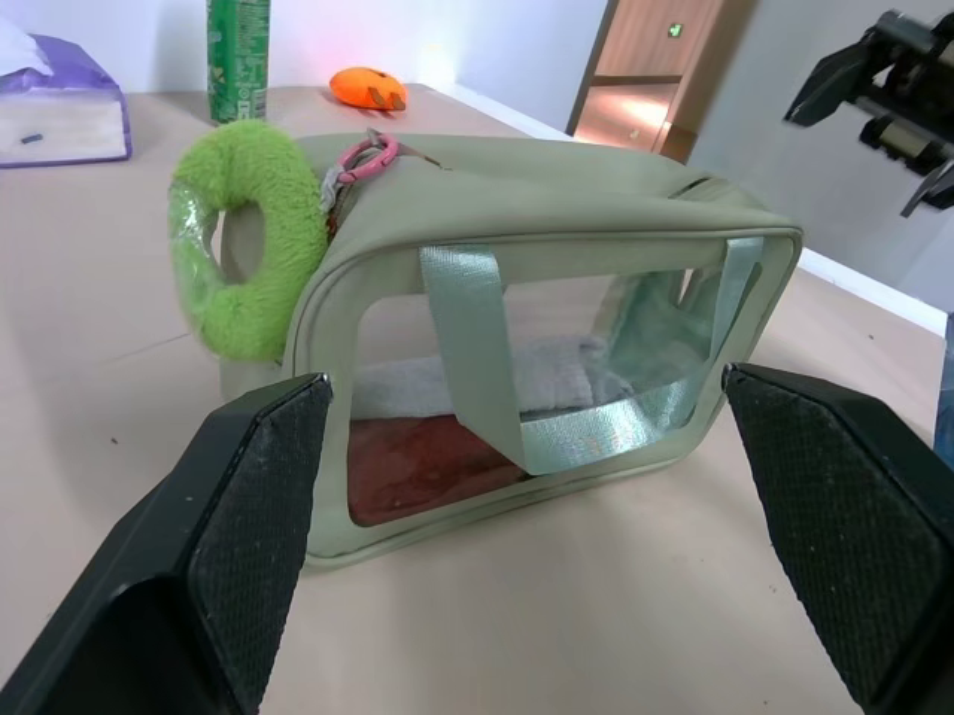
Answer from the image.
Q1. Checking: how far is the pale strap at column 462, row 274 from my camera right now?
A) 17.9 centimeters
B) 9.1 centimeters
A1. A

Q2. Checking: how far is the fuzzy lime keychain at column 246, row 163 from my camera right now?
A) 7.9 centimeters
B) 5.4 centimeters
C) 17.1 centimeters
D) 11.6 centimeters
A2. C

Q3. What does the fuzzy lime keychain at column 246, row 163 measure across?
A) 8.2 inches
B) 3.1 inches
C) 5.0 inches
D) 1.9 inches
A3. D

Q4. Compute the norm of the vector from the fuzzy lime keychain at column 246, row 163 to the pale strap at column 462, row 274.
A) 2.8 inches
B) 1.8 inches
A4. A

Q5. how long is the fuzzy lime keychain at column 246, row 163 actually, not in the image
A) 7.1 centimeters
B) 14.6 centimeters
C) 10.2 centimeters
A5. A

